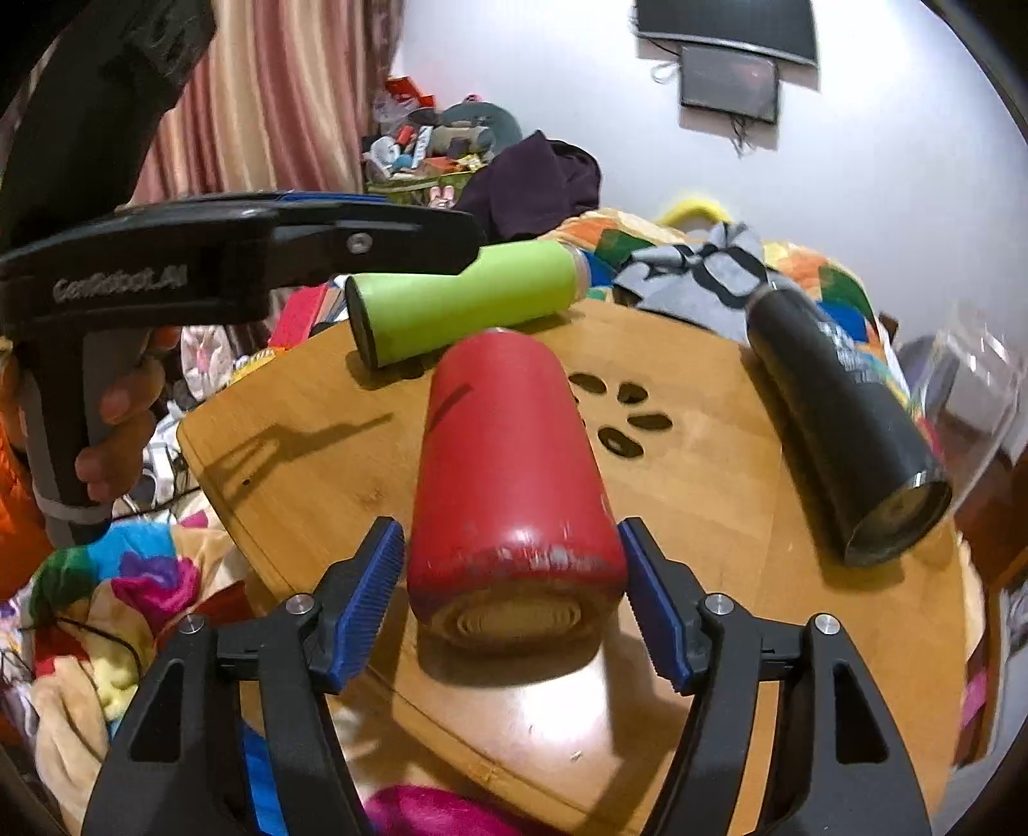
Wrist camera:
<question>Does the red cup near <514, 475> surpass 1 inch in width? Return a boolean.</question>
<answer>true</answer>
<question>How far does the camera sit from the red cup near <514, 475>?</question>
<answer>around 4 inches</answer>
